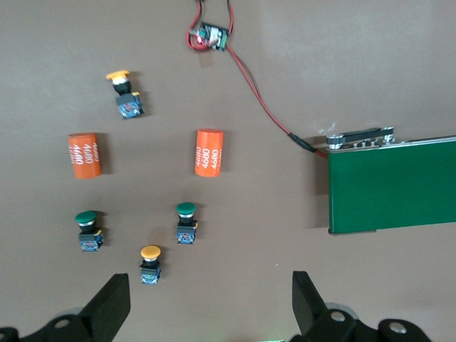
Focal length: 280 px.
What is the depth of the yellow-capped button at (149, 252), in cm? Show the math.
Physical size ≈ 3.9 cm
Edges: (141, 252), (160, 252)
Size in pixels = 160 - 141 = 19 px
Distance = focal length * physical size / size in pixels = 280 * 3.9 / 19 = 57.5 cm
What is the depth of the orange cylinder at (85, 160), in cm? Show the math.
Physical size ≈ 8.2 cm
Edges: (81, 133), (88, 178)
Size in pixels = sqrt((88 - 81)^2 + (178 - 133)^2) = 46 px
Distance = focal length * physical size / size in pixels = 280 * 8.2 / 46 = 49.9 cm
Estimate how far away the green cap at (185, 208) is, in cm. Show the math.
Physical size ≈ 3.8 cm
Edges: (176, 208), (195, 208)
Size in pixels = 195 - 176 = 19 px
Distance = focal length * physical size / size in pixels = 280 * 3.8 / 19 = 56.0 cm
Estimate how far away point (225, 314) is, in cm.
63.4
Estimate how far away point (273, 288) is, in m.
0.61
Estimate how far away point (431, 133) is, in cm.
51.0
